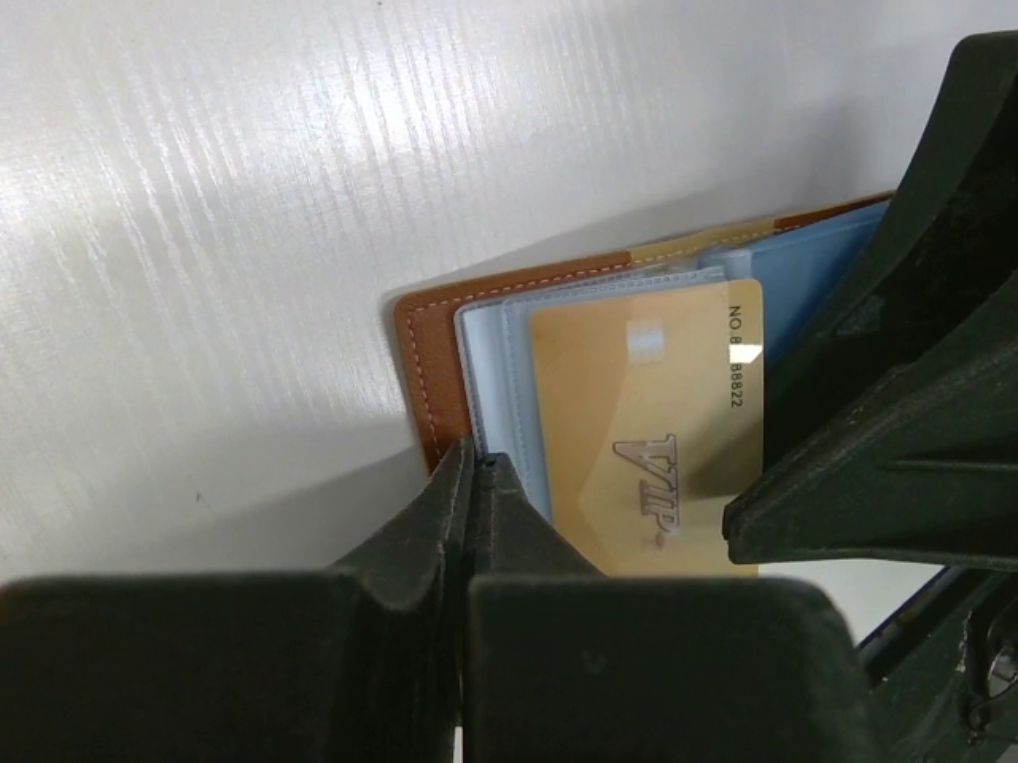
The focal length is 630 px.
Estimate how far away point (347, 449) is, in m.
0.139
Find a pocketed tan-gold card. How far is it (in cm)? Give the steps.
Location: (648, 377)
Edge pixels: (545, 435), (761, 426)
Apparent size = √((761 - 545)² + (435 - 426)²) = 216 px
Real size ≈ 5.1 cm
Depth = focal length · real size / apparent size = 630 · 5.1 / 216 = 14.9 cm
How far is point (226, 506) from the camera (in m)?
0.128
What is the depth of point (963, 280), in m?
0.144
